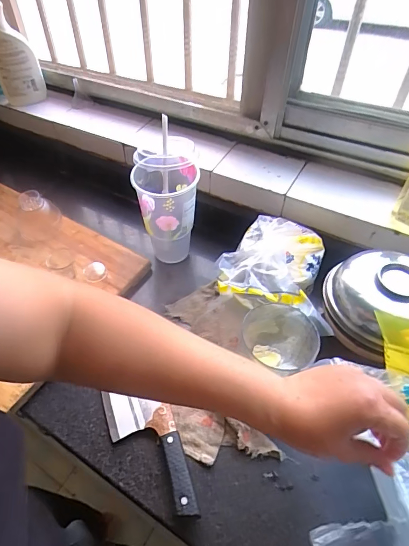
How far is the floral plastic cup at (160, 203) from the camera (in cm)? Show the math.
Opposite edges: (172, 155), (159, 261)
Real span ≈ 18.2 cm
Span in the image = √((172 - 159)² + (261 - 155)²) = 107 px
Focal length ≈ 370 px
Distance from the camera = focal length × real span / span in the image = 370 × 18.2 / 107 = 62.9 cm
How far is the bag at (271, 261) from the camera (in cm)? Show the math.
Opposite edges: (220, 256), (323, 255)
Real span ≈ 15.2 cm
Span in the image = √((323 - 220)² + (256 - 255)²) = 103 px
Distance from the camera = focal length × real span / span in the image = 370 × 15.2 / 103 = 54.6 cm
